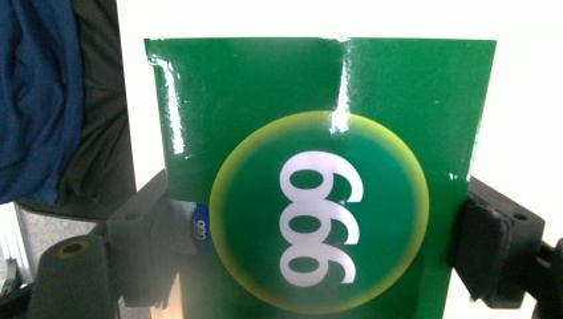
the point at (166,31) observed depth - 269 millimeters
the box near (319,173) observed depth - 70 millimeters
the point at (395,241) observed depth - 74 millimeters
the point at (72,63) observed depth - 343 millimeters
the point at (340,118) observed depth - 67 millimeters
the point at (299,266) observed depth - 76 millimeters
distance from the box near (319,173) to the point at (86,25) - 397 millimeters
